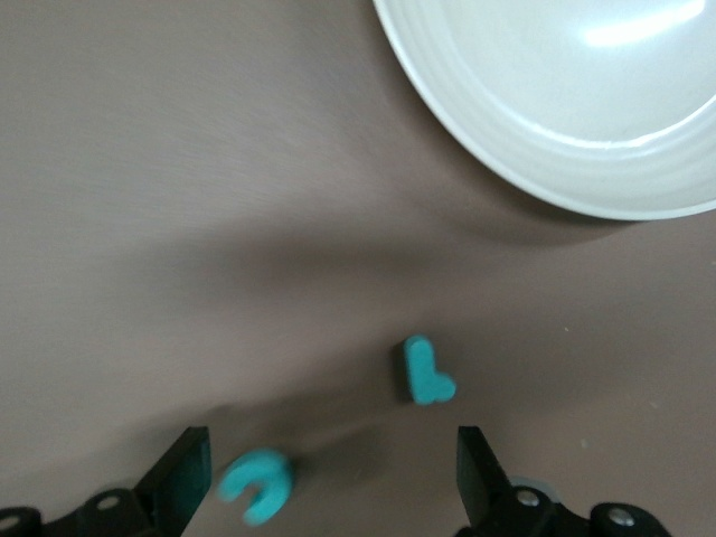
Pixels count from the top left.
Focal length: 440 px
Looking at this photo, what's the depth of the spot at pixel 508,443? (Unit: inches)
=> Estimated at 7.4 in.
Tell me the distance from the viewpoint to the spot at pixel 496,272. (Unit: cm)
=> Roughly 17.7 cm from the viewpoint.
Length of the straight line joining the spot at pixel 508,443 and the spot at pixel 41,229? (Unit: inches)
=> Roughly 7.9 in in a straight line.
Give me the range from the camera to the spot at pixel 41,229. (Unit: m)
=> About 0.151 m from the camera.
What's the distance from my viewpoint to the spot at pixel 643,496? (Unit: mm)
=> Depth: 201 mm.
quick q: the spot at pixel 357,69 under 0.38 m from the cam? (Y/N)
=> Y.
